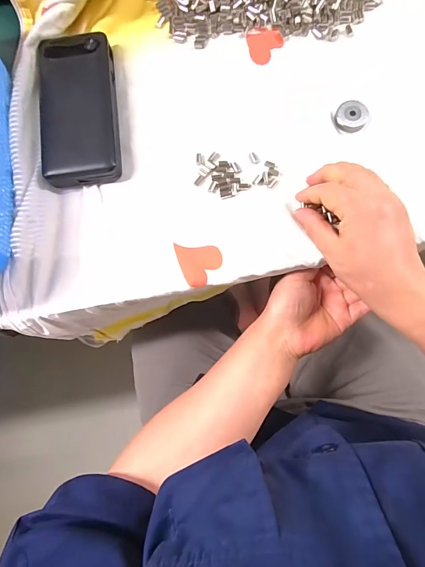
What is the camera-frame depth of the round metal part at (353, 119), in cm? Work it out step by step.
Edges: (332, 117), (369, 117)
Physical size parallel to the image plane ≈ 3.5 cm
Size in pixels = 369 − 332 = 37 px
Focal length ≈ 340 px
Distance from the camera = focal length × physical size / size in pixels = 340 × 3.5 / 37 = 32.2 cm
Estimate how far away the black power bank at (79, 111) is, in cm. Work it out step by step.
Edges: (70, 36), (82, 187)
Physical size parallel to the image plane ≈ 15.1 cm
Size in pixels = √((82 − 70)² + (187 − 36)²) = 151 px
Distance from the camera = focal length × physical size / size in pixels = 340 × 15.1 / 151 = 34.0 cm
